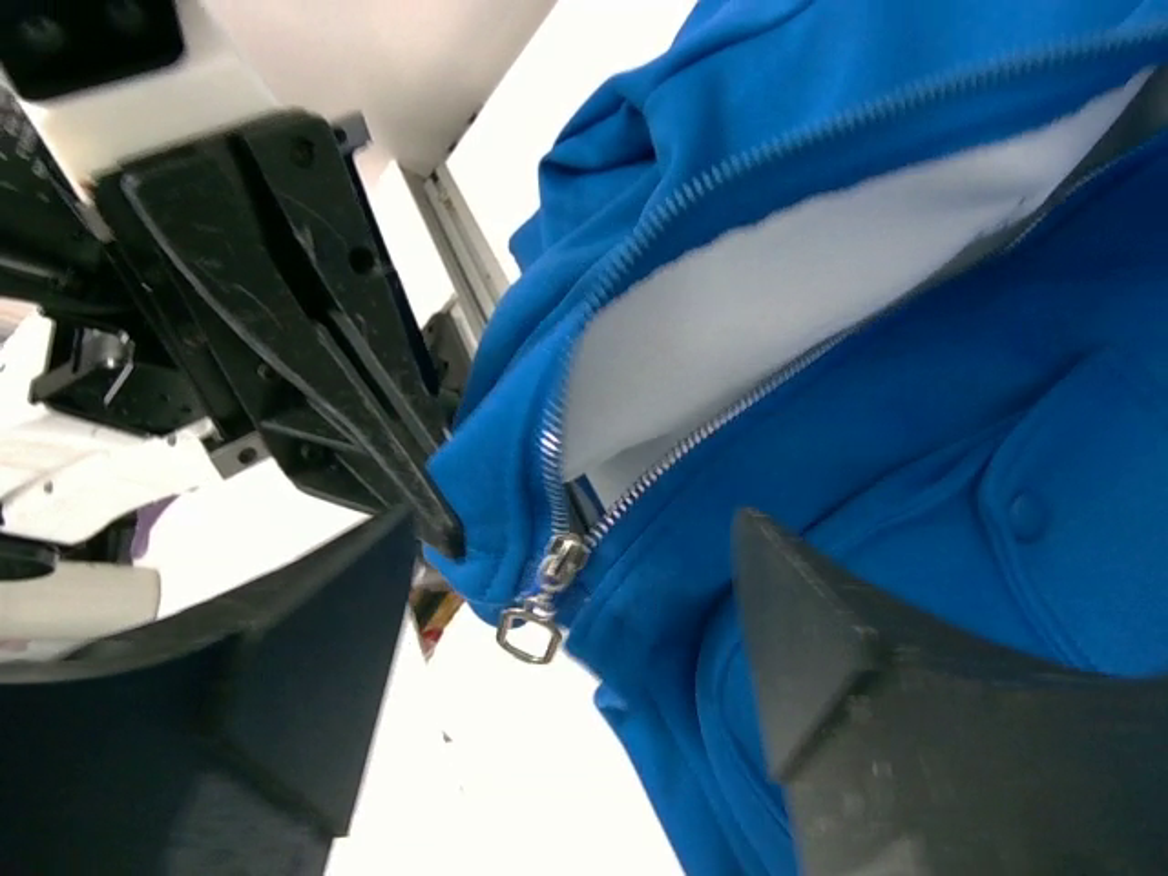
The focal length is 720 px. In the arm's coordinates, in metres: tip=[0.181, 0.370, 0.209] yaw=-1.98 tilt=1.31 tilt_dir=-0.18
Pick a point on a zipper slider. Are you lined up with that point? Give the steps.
Zipper slider: pixel (566, 557)
Going straight down, the gripper lands at: (868, 598)
Offset right in the picture ≈ -0.025 m
Offset up in the picture ≈ -0.001 m
Picture right, in the arm's axes = (cos(yaw), sin(yaw)) = (cos(-1.98), sin(-1.98)) = (-0.398, -0.917)
Picture up, in the arm's axes = (-sin(yaw), cos(yaw)) = (0.917, -0.398)
Move = offset right * picture right + offset up * picture up = -0.025 * (-0.398, -0.917) + (-0.001) * (0.917, -0.398) = (0.009, 0.023) m
Goal = tip + move = (0.181, 0.370) + (0.009, 0.023) = (0.190, 0.393) m
Length of the move = sqrt(0.009^2 + 0.023^2) = 0.025 m
Lined up (within 0.02 m)? 0.025 >= 0.02, so no
